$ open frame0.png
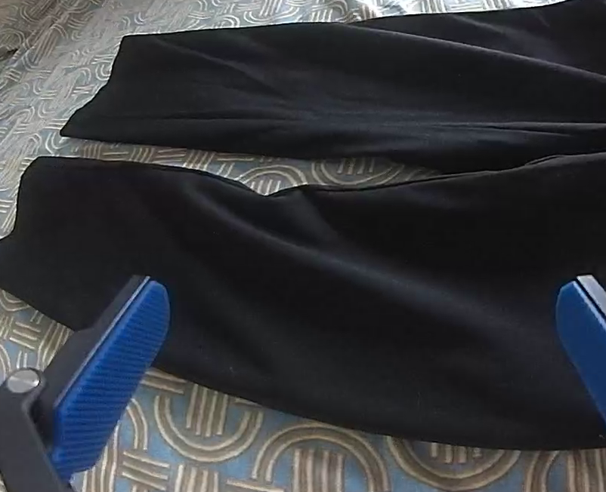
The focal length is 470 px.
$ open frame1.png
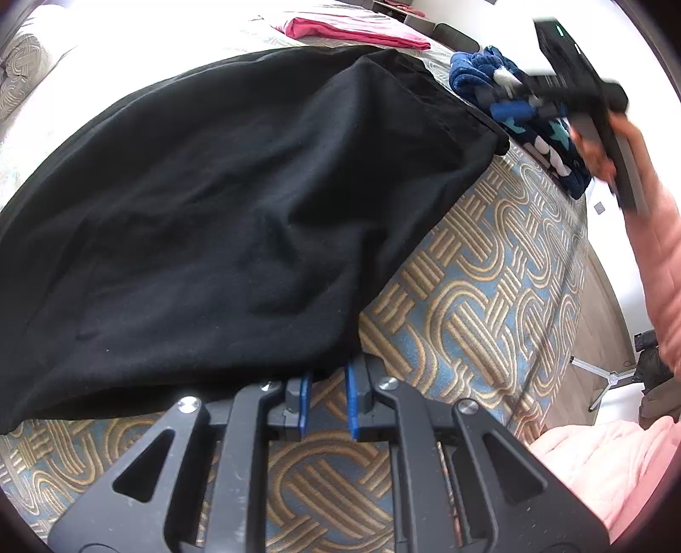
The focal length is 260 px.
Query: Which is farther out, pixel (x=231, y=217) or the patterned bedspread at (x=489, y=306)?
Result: patterned bedspread at (x=489, y=306)
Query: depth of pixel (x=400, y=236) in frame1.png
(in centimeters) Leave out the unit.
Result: 14.1
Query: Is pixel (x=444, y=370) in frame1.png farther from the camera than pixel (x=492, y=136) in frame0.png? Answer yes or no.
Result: No.
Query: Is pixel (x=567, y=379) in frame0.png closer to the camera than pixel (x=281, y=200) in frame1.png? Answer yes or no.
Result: No.
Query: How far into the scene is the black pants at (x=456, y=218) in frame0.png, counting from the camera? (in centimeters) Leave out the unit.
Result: 23.8
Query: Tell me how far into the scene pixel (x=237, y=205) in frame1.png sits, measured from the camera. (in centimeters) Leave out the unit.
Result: 12.7
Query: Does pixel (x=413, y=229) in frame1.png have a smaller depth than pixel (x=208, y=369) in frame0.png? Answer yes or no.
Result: Yes.
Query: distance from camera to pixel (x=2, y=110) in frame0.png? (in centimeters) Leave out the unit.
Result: 51.9
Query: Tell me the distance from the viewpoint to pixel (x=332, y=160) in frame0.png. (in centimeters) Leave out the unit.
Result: 31.1
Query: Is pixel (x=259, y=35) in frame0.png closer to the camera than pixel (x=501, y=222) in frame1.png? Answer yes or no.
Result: No.
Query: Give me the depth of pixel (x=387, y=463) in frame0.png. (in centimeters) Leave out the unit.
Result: 19.9
